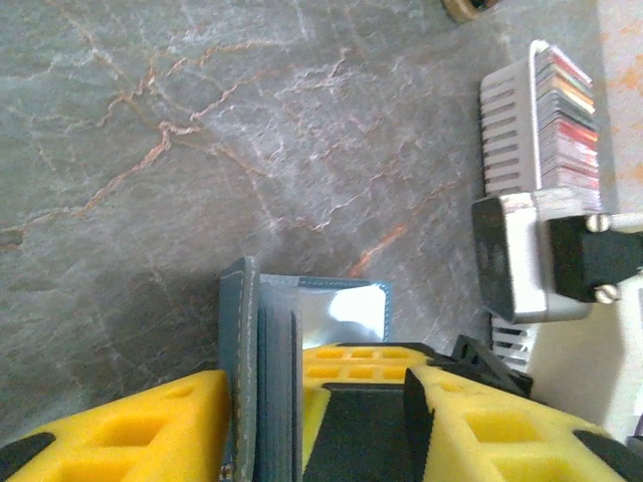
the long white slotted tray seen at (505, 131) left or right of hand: right
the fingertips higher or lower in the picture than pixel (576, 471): higher
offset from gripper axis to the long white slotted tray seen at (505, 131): 127 mm to the right; 23 mm up
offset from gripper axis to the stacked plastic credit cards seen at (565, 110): 161 mm to the right; 37 mm up
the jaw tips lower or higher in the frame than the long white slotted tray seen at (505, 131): lower
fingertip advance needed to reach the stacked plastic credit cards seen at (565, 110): 206 mm
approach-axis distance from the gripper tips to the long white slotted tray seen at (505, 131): 211 mm
